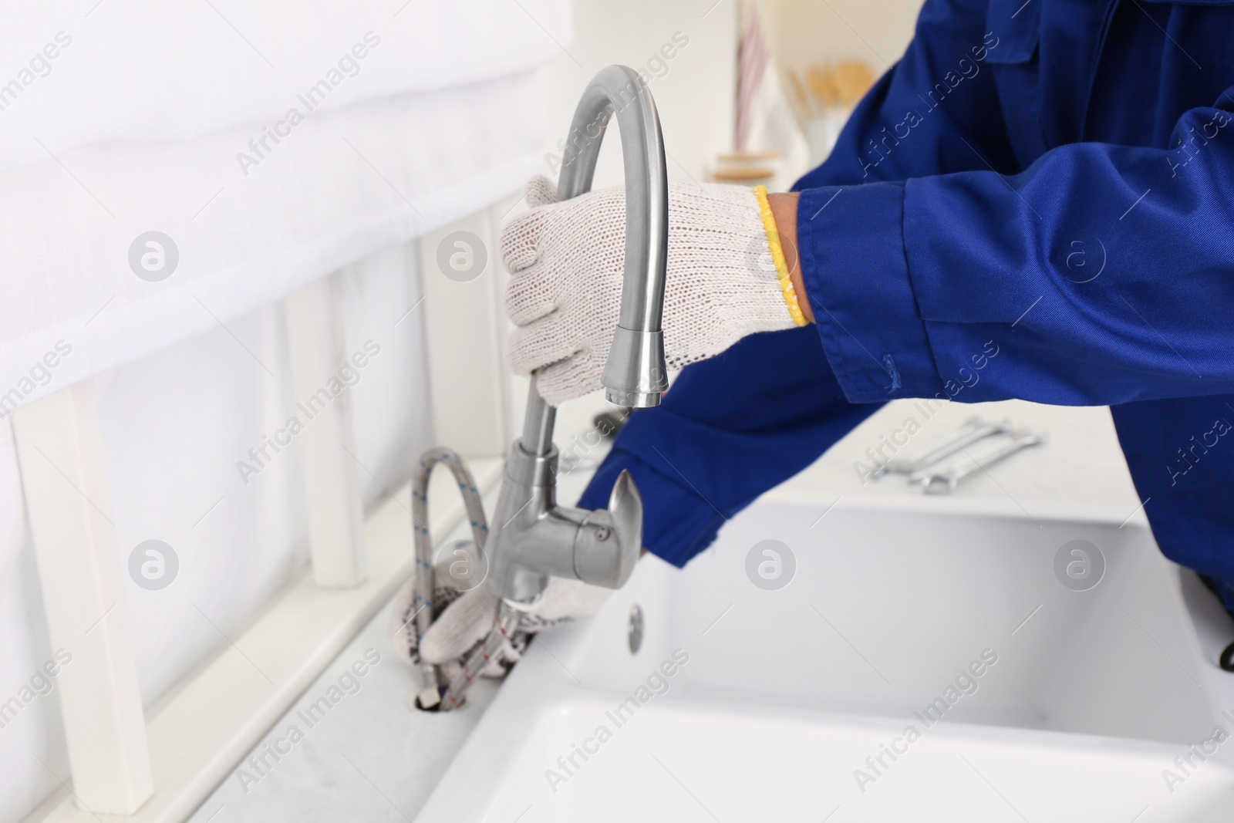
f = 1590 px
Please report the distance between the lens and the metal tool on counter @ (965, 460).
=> Approx. 156.8 cm.
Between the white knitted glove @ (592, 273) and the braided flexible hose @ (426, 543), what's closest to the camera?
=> The white knitted glove.
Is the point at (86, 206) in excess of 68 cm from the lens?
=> Yes.
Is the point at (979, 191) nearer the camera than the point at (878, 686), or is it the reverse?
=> The point at (979, 191).
